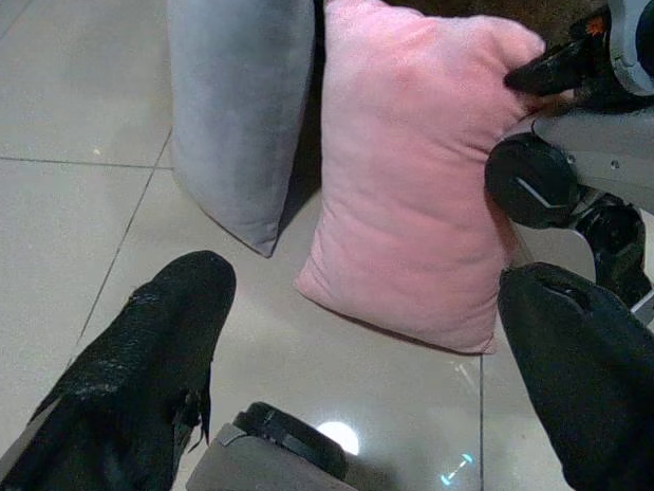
Checking: how far is the pink pillow at (x=408, y=169) from my camera right now? (in millimeters)
442
Checking: how far is the point at (x=638, y=417) from my camera right now? (in millimeters)
64
Checking: how far is the point at (x=388, y=14) from my camera right now? (in millimeters)
424
Checking: how far is the point at (x=317, y=366) from my camera right now? (in millimeters)
594
Checking: how far is the point at (x=638, y=109) from my camera right now? (in millimeters)
286
Checking: how far is the point at (x=403, y=423) from my camera right now? (in millimeters)
562
